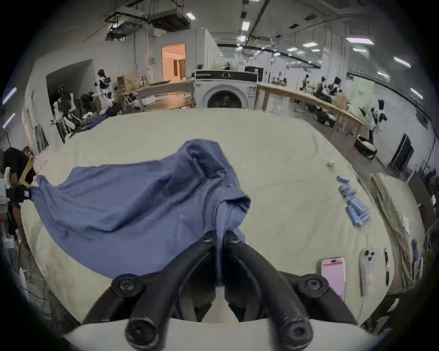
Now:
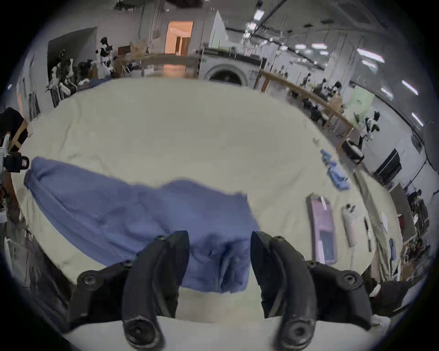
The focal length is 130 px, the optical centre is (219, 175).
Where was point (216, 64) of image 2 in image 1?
[211, 86]
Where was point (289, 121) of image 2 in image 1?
[298, 145]
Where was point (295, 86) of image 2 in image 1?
[296, 95]
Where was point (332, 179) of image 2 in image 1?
[351, 216]
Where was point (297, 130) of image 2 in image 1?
[308, 156]
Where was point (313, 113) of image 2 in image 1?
[319, 116]
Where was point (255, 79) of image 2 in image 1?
[254, 96]
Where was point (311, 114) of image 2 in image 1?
[317, 118]
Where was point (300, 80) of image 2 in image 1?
[300, 83]
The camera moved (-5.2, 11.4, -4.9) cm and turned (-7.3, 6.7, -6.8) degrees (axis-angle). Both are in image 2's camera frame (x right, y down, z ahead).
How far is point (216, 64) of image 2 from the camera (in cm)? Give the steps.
Match in image 1: (211, 86)
Lens distortion: too large to triangulate
Estimated depth ≈ 96.3 cm
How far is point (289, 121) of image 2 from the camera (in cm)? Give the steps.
Match in image 1: (298, 145)
Lens distortion: too large to triangulate
Estimated depth ≈ 54.1 cm
